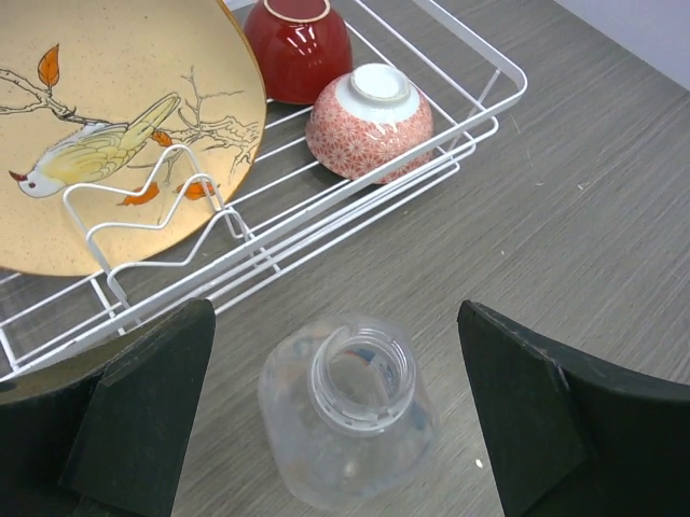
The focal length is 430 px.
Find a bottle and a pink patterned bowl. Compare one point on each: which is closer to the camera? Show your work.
Bottle: pixel (350, 419), depth ≈ 11.4 cm
Pink patterned bowl: pixel (370, 115), depth ≈ 32.8 cm
Comparison: 11.4 < 32.8
Answer: bottle
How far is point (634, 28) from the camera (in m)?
0.546
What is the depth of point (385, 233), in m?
0.364
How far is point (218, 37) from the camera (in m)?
0.241
